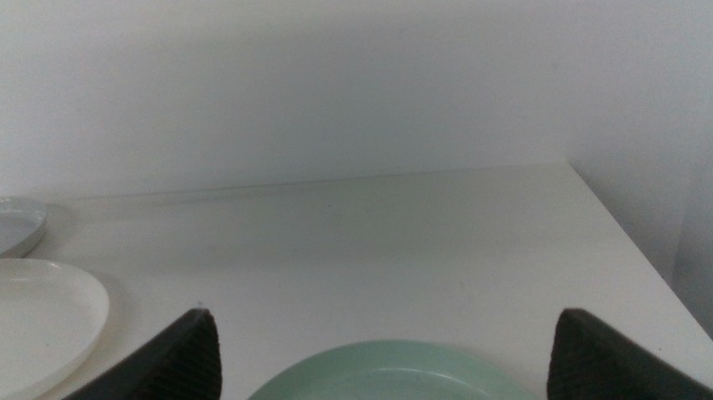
Query: Give me the depth of point column 500, row 104. [m]
Result: It's 0.617 metres away.
Query: Which sits closer to the camera, the mint bowl at pixel column 385, row 381 or point column 707, row 186, in this frame?
Result: It's the mint bowl at pixel column 385, row 381.
Query: What depth would a depth sensor at the camera report for point column 199, row 28, in m?
Result: Depth: 0.583 metres.
Query: Is point column 69, row 82 further back in the scene than point column 504, row 353? Return a boolean.
Result: true
Query: Point column 647, row 79 or point column 398, row 398: which one is nearer the camera?
Result: Should be point column 398, row 398.
Query: Determine the distance from point column 199, row 28 to the mint bowl at pixel column 385, row 381. [m]
Result: Somewhere around 0.422 metres.
Query: Find the real distance, not the image one, between point column 707, row 186 and point column 69, row 82. [m]
Result: Just about 0.718 metres.
Query: I need the actual distance from point column 398, row 398 to point column 647, row 79, not the on-screen one. [m]
Result: It comes to 0.467 metres.
